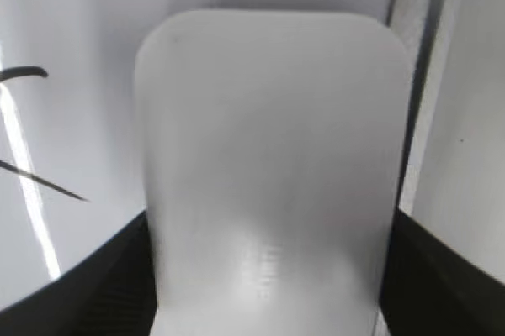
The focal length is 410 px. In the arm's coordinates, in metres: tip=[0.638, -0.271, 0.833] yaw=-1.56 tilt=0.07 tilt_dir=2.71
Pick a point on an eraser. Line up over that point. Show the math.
Eraser: pixel (269, 155)
Spot straight below the gripper: (267, 235)
Error right in the image ≈ 0.000 m
Error up in the image ≈ 0.035 m
Image right, in the arm's axes = (cos(yaw), sin(yaw)) = (cos(-1.56), sin(-1.56)) = (0.011, -1.000)
Image up, in the arm's axes = (-sin(yaw), cos(yaw)) = (1.000, 0.011)
Move = error right * image right + error up * image up = 0.000 * (0.011, -1.000) + 0.035 * (1.000, 0.011) = (0.035, 0.000) m
Target = tip + move = (0.638, -0.271) + (0.035, 0.000) = (0.673, -0.271) m
Distance to move = sqrt(0.035^2 + 0.000^2) = 0.035 m
Lined up to begin with (within 0.02 m)? 0.035 >= 0.02, so no
